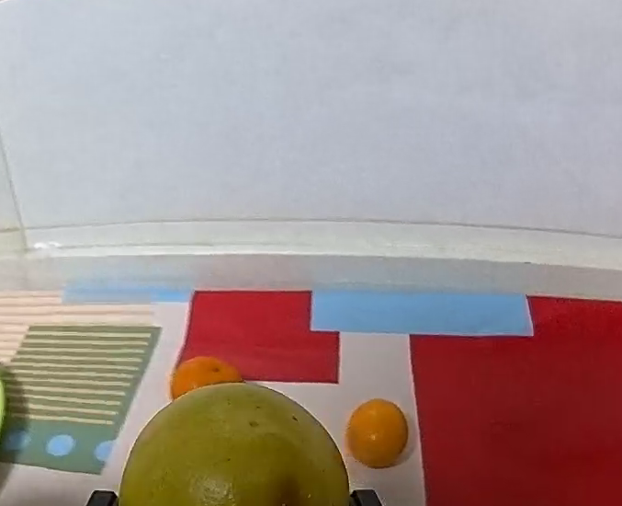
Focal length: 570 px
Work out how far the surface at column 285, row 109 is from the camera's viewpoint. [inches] 14.6 in.
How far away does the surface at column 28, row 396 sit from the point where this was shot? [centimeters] 32.3 cm.
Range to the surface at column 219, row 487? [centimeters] 8.6 cm.
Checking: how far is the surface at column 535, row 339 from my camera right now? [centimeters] 36.3 cm.
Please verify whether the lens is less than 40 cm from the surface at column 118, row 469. Yes.
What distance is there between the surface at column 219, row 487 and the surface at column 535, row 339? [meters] 0.325 m.
